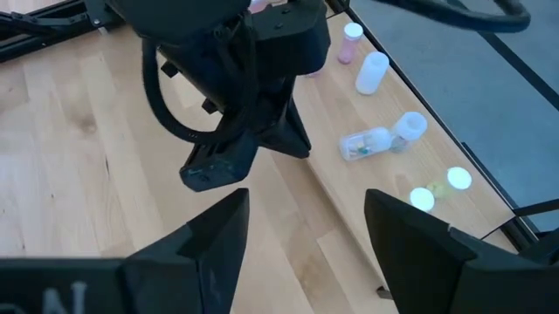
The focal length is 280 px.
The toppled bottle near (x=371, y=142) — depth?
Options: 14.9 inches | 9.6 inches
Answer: 14.9 inches
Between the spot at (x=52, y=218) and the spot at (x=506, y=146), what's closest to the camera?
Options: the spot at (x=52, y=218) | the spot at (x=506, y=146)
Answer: the spot at (x=52, y=218)
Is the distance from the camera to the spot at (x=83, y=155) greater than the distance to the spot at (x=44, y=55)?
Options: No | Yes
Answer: No
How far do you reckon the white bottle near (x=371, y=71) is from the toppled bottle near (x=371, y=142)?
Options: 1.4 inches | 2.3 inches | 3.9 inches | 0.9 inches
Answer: 3.9 inches
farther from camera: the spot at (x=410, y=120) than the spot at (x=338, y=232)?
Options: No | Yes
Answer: No
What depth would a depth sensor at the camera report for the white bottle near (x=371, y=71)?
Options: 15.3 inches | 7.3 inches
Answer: 15.3 inches
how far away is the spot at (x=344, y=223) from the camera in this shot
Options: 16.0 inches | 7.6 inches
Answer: 16.0 inches
